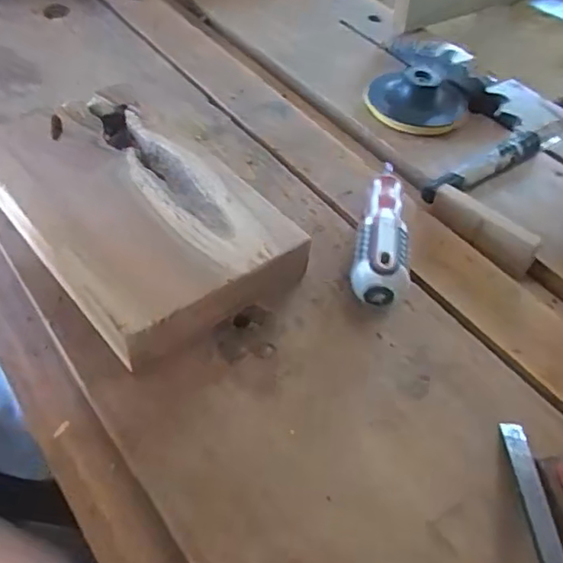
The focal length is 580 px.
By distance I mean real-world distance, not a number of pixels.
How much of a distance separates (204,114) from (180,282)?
0.735 ft

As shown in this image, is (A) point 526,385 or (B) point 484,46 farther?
(B) point 484,46

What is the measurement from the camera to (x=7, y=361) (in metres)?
0.341

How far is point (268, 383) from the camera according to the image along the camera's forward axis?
0.323m

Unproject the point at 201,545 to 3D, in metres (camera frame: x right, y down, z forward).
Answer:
(-0.035, 0.116, 0.264)

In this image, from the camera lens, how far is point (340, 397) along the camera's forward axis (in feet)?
1.049

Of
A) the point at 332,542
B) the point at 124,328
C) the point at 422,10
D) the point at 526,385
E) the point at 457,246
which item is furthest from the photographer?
the point at 422,10

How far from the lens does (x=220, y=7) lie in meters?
0.642

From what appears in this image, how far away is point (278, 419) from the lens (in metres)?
0.309

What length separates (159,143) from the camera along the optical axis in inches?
15.86

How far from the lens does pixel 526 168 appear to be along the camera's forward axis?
18.38 inches

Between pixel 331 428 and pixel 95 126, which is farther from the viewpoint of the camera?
pixel 95 126

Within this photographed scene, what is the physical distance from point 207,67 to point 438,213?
0.879 ft

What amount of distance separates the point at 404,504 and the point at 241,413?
9.3 centimetres

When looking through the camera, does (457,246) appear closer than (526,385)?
No

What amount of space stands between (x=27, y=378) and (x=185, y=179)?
151mm

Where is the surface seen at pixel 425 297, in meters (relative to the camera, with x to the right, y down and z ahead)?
(0.092, 0.010, 0.370)

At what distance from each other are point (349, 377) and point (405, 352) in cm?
3.9

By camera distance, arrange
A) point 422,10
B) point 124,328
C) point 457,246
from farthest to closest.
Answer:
1. point 422,10
2. point 457,246
3. point 124,328

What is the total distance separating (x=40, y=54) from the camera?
0.520 metres

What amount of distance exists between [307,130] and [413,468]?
0.285 m

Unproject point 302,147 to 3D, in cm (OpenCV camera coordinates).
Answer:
(1.7, -10.6, 45.6)

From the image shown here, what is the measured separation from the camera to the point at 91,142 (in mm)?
397
